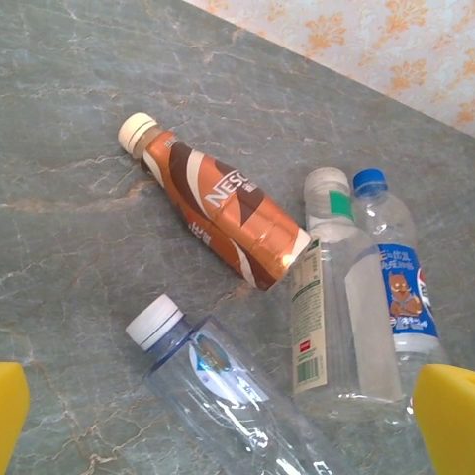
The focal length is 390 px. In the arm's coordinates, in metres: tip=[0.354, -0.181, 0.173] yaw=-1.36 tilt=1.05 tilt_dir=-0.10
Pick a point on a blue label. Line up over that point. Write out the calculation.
Blue label: pixel (408, 297)
Where the gripper would land: (87, 426)
Gap right in the picture ≈ 0.219 m
Gap up in the picture ≈ 0.094 m
Picture right, in the arm's axes = (cos(yaw), sin(yaw)) = (cos(-1.36), sin(-1.36)) = (0.209, -0.978)
Picture up, in the arm's axes = (-sin(yaw), cos(yaw)) = (0.978, 0.209)
Move = gap right * picture right + gap up * picture up = 0.219 * (0.209, -0.978) + 0.094 * (0.978, 0.209) = (0.138, -0.195) m
Goal = tip + move = (0.354, -0.181) + (0.138, -0.195) = (0.492, -0.376) m
Length of the move = sqrt(0.138^2 + (-0.195)^2) = 0.239 m
Lined up already (within 0.02 m)? 0.239 >= 0.02, so no
